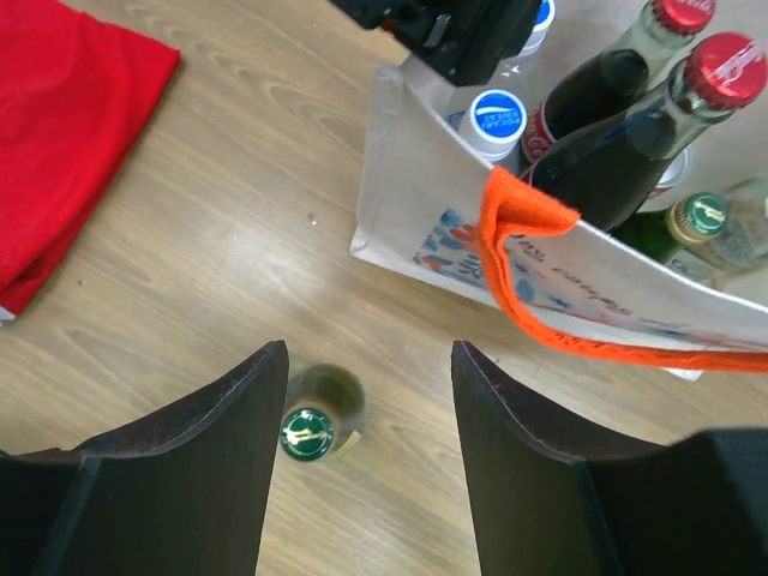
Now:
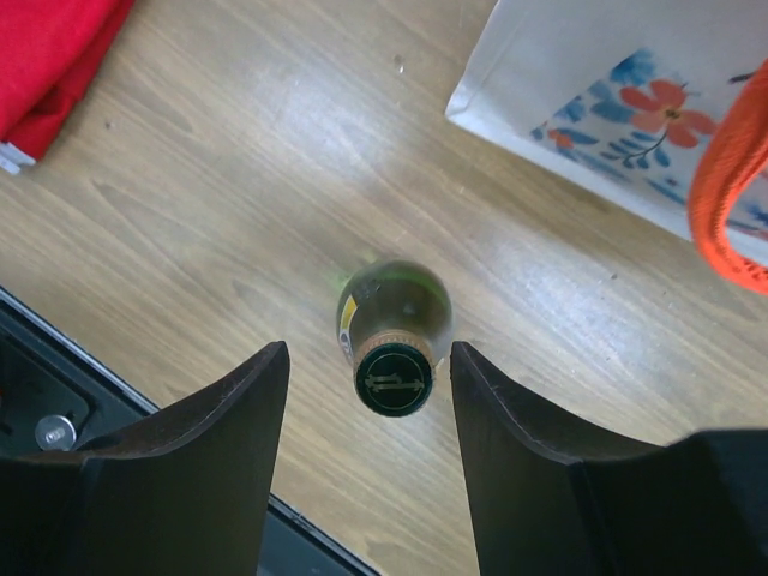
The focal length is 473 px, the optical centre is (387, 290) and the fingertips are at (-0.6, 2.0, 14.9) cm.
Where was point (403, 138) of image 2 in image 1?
[320, 272]
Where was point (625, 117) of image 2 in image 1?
[460, 246]
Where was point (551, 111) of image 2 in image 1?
[418, 244]
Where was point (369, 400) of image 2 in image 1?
[289, 451]
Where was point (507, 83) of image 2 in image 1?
[386, 228]
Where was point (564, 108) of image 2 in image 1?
[425, 243]
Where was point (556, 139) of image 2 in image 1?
[429, 263]
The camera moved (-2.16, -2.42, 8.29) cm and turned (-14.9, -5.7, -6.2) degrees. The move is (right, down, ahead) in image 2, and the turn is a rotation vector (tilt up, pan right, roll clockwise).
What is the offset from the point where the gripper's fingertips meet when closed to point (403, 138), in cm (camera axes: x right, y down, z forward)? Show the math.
Same point in image 1: (320, 272)
Lens distortion: small
Corrected for the turn = (320, 272) rotated by (14.9, 5.7, 6.2) degrees = (375, 141)
Shift in x = 375 - 403 = -28 px
Pixels from centre = 375 - 387 = -12 px
Depth = (focal length · move right - pixels from centre · move ahead) / shift = (473 · (-2.16) - (-12) · 8.29) / (-28) = (-1021.68 - (-99.48)) / (-28) = -922.2 / (-28) = 32.9 cm
Right of the camera = (x - centre x) · depth / focal length = (403 - 387) · 32.9 / 473 = 1.1 cm
Down from the camera = (y - centre y) · depth / focal length = (138 - 290) · 32.9 / 473 = -10.6 cm
Offset = (right, down, depth) - fingertips = (1.1, -10.6, 32.9) - (-0.6, 2.0, 14.9) = (1.7, -12.6, 18.0) cm
Is that point where the fingertips would close? no
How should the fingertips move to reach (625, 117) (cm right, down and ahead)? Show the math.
Same point in image 1: (460, 246)
Lens distortion: small
Corrected for the turn = (460, 246) rotated by (14.9, 5.7, 6.2) degrees = (527, 125)
Shift in x = 527 - 625 = -98 px
Pixels from centre = 527 - 387 = 140 px
Depth = (focal length · move right - pixels from centre · move ahead) / shift = (473 · (-2.16) - 140 · 8.29) / (-98) = (-1021.68 - 1160.6) / (-98) = -2182.28 / (-98) = 22.3 cm
Right of the camera ≈ 11.4 cm
Down from the camera ≈ -8.3 cm
Offset = (right, down, depth) - fingertips = (11.4, -8.3, 22.3) - (-0.6, 2.0, 14.9) = (12.0, -10.3, 7.4) cm
Is that point where the fingertips would close? no
